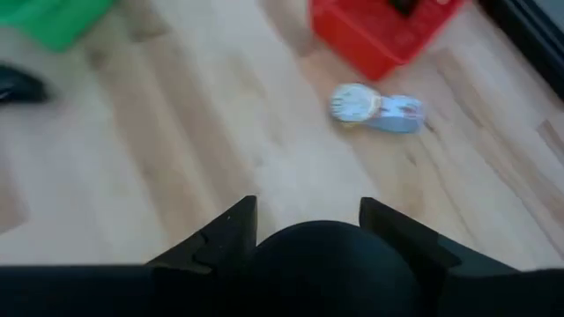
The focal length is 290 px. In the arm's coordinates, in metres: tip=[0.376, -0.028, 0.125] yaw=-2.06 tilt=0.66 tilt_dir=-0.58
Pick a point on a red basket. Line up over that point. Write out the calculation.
Red basket: pixel (386, 32)
Going straight down, the gripper lands at: (283, 229)
Gap right in the picture ≈ 0.108 m
Gap up in the picture ≈ 0.201 m
Picture right, in the arm's axes = (cos(yaw), sin(yaw)) = (cos(-2.06), sin(-2.06)) = (-0.470, -0.883)
Picture up, in the arm's axes = (-sin(yaw), cos(yaw)) = (0.883, -0.470)
Move = gap right × picture right + gap up × picture up = 0.108 × (-0.470, -0.883) + 0.201 × (0.883, -0.470) = (0.127, -0.190) m
New position = tip + move = (0.376, -0.028) + (0.127, -0.190) = (0.503, -0.218) m
Distance to move = √(0.127² + (-0.190)²) = 0.229 m
Already lined up (within 0.02 m)? 0.229 ≥ 0.02, so no
